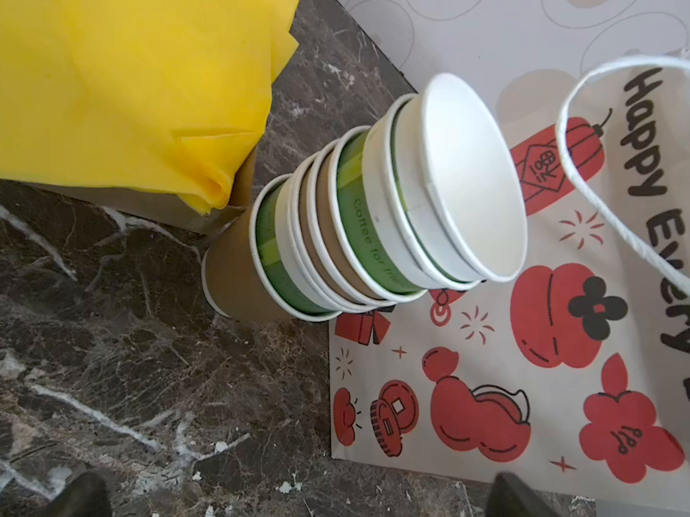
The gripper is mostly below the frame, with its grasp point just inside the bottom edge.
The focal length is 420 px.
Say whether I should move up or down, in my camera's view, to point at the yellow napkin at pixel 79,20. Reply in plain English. Nudge it up.
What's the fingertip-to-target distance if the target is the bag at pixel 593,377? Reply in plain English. That's about 19.8 cm.
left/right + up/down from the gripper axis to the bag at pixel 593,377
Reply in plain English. The gripper should go 15.6 cm right and 6.1 cm down.
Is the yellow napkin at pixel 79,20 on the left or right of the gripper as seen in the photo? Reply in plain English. left
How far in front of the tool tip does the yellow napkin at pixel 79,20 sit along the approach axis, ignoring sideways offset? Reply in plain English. 20.7 cm in the pointing direction.
